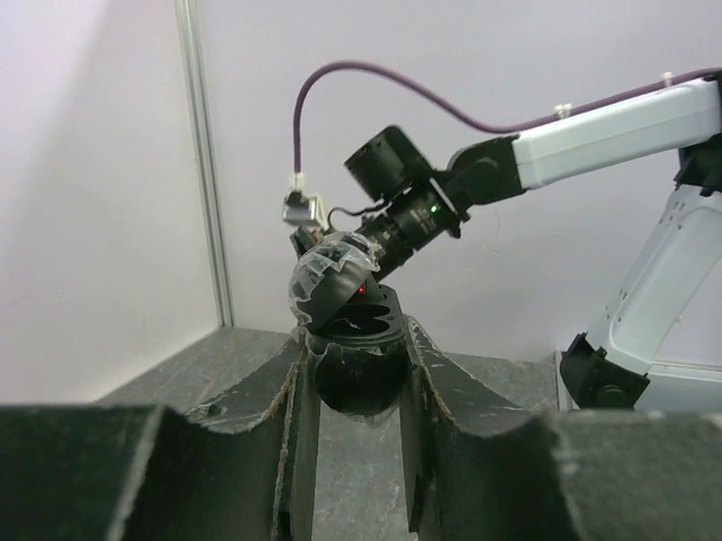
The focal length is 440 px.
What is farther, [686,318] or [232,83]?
[232,83]

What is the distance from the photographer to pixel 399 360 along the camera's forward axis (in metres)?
0.107

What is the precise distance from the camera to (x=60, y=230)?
0.682 meters

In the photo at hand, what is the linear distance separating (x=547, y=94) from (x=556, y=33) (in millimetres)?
88

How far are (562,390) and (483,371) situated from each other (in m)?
0.129

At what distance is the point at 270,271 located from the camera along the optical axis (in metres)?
0.984

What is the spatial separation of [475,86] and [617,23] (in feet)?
0.709

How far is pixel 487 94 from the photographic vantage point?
73.3 centimetres

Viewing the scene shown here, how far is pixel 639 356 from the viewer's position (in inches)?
18.06

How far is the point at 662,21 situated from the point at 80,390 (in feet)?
3.488

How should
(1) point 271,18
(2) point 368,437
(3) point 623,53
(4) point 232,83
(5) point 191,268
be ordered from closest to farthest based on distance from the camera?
(2) point 368,437 < (3) point 623,53 < (1) point 271,18 < (4) point 232,83 < (5) point 191,268

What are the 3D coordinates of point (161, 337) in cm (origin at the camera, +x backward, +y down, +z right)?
(-88.8, 13.1, -41.5)

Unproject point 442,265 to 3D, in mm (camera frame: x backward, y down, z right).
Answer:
(-843, -14, 143)

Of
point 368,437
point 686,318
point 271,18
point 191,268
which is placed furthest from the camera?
point 191,268

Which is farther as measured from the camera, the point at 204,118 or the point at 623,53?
the point at 204,118

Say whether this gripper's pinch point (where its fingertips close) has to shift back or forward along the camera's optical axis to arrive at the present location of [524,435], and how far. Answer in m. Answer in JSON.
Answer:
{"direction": "back", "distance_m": 0.116}

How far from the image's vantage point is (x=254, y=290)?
101.3 cm

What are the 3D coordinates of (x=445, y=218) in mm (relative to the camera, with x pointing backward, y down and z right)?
(-433, -53, 76)

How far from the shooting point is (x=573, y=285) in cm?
77.4

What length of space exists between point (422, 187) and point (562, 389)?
45.5 cm

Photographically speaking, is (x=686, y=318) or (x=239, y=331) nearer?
(x=686, y=318)

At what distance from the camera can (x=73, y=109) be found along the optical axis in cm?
68.7

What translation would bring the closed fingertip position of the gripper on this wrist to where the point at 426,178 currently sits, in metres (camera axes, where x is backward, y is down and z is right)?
(-0.283, -0.111, 0.060)

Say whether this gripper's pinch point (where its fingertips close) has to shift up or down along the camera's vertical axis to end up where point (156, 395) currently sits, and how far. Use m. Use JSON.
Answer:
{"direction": "down", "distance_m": 0.185}

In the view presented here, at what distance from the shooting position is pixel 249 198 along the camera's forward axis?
95.3cm

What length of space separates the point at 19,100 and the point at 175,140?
0.954 ft

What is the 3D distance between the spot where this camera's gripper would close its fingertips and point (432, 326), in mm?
748
